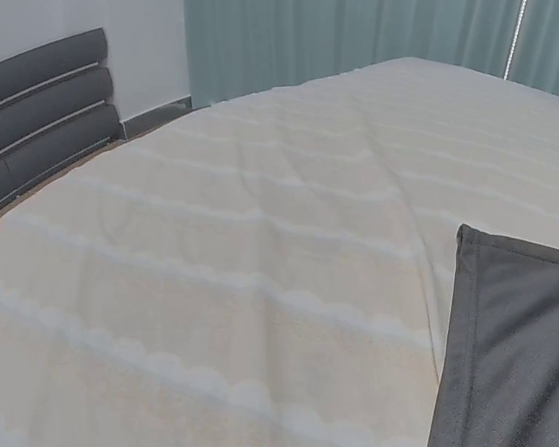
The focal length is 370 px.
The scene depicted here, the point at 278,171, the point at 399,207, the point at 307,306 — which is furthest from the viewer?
the point at 278,171

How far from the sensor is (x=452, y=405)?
155 mm

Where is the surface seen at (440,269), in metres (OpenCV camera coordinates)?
(0.113, 0.030, 0.253)

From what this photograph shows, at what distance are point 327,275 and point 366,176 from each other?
160 millimetres

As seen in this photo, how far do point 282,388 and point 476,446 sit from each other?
104 mm

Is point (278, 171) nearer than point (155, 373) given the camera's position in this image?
No

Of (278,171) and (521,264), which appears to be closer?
(521,264)

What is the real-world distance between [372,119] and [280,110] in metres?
0.144

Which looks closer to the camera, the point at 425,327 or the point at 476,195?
the point at 425,327

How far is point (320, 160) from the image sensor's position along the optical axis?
433 mm

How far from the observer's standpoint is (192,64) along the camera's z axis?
7.526 ft

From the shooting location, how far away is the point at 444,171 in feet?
1.314

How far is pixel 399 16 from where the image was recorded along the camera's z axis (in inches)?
59.61

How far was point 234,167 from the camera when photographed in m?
0.433

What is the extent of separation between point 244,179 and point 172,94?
2177mm

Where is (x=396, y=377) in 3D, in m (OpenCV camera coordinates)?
(0.059, 0.081, 0.183)

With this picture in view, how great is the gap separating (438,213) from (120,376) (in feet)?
0.894

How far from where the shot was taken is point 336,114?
59.0 cm

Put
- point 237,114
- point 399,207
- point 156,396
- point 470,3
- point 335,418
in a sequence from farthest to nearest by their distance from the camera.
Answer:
point 470,3 > point 237,114 > point 399,207 > point 156,396 > point 335,418

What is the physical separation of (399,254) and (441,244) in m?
0.038

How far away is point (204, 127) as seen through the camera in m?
0.559

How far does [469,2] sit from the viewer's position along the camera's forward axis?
1322 mm

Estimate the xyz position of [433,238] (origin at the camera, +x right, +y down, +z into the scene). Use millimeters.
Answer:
(119, 8, 286)
